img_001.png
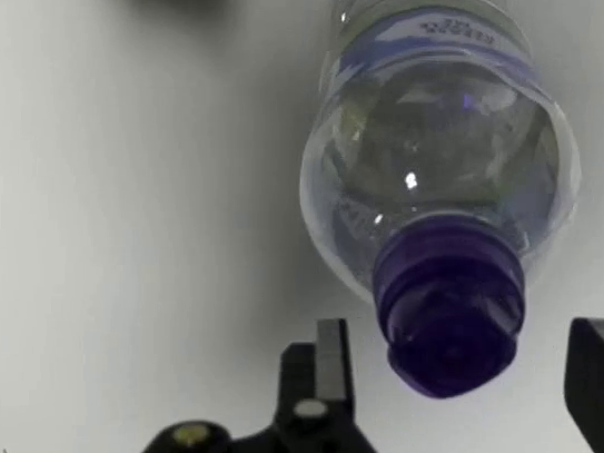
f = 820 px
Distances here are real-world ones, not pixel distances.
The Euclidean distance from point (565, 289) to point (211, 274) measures 199mm.
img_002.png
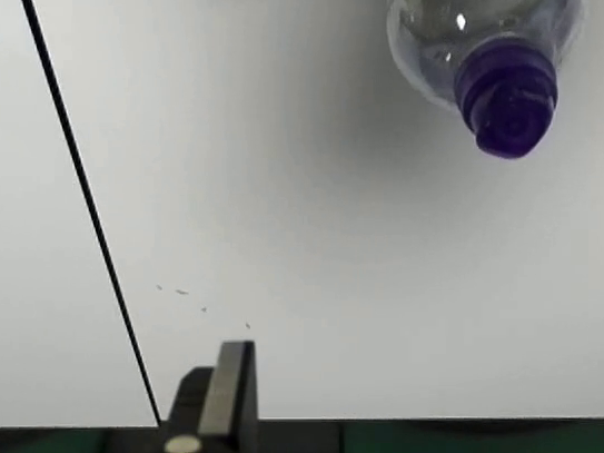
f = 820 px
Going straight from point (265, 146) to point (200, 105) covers 54mm.
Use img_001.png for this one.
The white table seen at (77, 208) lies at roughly 449mm from the camera.
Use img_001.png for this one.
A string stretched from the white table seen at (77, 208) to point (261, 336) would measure 129mm.
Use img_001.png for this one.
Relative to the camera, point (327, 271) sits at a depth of 458mm.
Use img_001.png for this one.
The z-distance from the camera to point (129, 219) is 450mm.
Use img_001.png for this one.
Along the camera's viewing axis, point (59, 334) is 499mm out.
